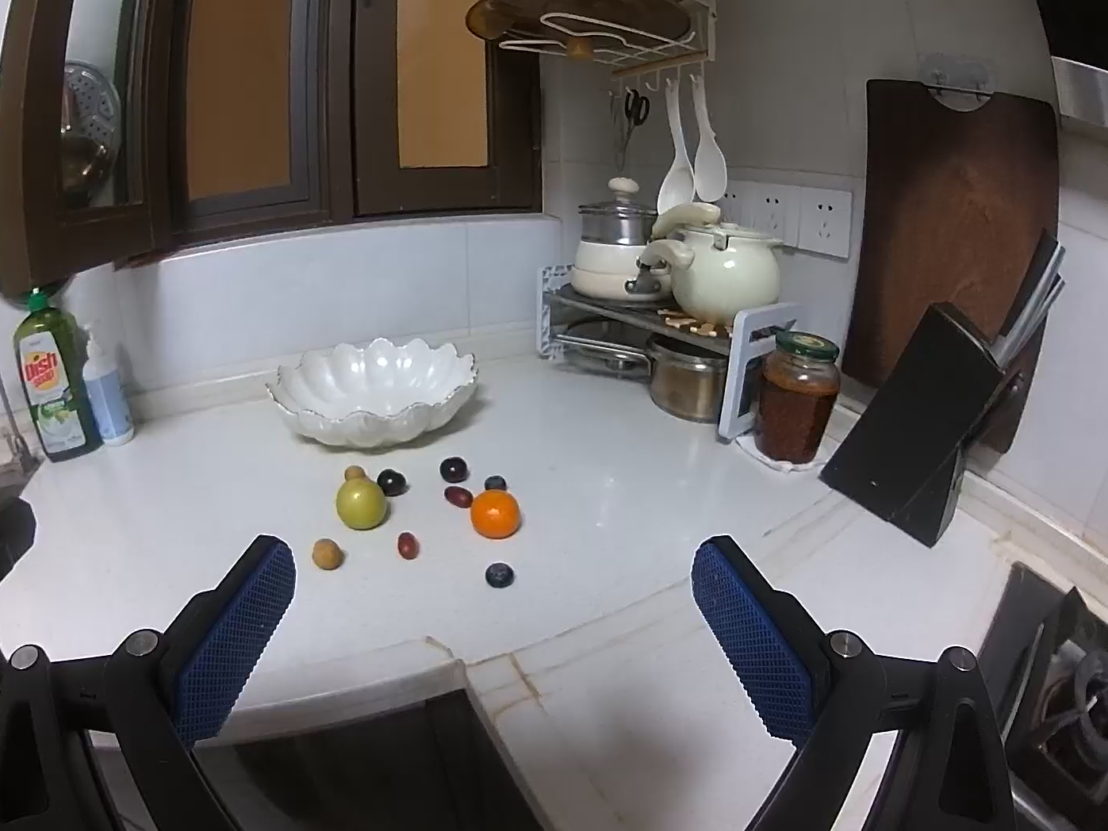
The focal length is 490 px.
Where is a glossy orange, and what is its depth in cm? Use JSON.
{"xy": [496, 515], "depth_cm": 41.7}
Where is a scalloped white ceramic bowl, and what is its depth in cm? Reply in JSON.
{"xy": [387, 393], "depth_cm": 71.8}
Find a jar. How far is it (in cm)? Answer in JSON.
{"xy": [801, 375], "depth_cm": 47.4}
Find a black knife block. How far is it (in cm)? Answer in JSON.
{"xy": [902, 461], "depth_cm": 36.9}
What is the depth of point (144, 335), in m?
0.628
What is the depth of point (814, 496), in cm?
45.2
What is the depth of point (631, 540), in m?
0.414
